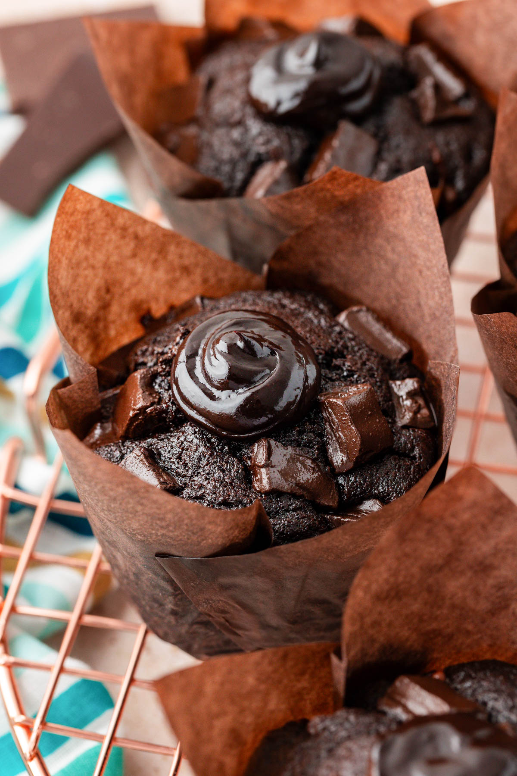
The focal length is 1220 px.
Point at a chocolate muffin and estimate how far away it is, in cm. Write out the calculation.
Position in the image: (270, 408)
Edges: (103, 392), (435, 430)
Size in pixels = sqrt((435 - 103)^2 + (430 - 392)^2) = 334 px
Actual size: about 6.8 cm
Distance from the camera = focal length * actual size / size in pixels = 1220 * 6.8 / 334 = 24.8 cm
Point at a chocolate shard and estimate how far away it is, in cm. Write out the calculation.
Position in the image: (423, 698)
Edges: (381, 698), (477, 704)
Size in pixels = sqrt((477 - 381)^2 + (704 - 698)^2) = 96 px
Actual size: about 1.7 cm
Distance from the camera = focal length * actual size / size in pixels = 1220 * 1.7 / 96 = 21.6 cm
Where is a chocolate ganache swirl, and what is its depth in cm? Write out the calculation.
Position in the image: (243, 374)
Edges: (170, 377), (319, 372)
Size in pixels = sqrt((319 - 170)^2 + (377 - 372)^2) = 149 px
Actual size: about 3.0 cm
Distance from the camera = focal length * actual size / size in pixels = 1220 * 3.0 / 149 = 24.6 cm
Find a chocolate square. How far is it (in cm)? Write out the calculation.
Position in the image: (291, 473)
Edges: (251, 454), (338, 496)
Size in pixels = sqrt((338 - 251)^2 + (496 - 454)^2) = 97 px
Actual size: about 1.9 cm
Distance from the camera = focal length * actual size / size in pixels = 1220 * 1.9 / 97 = 23.9 cm
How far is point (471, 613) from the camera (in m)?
0.23
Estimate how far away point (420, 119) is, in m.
0.32
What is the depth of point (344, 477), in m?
0.25
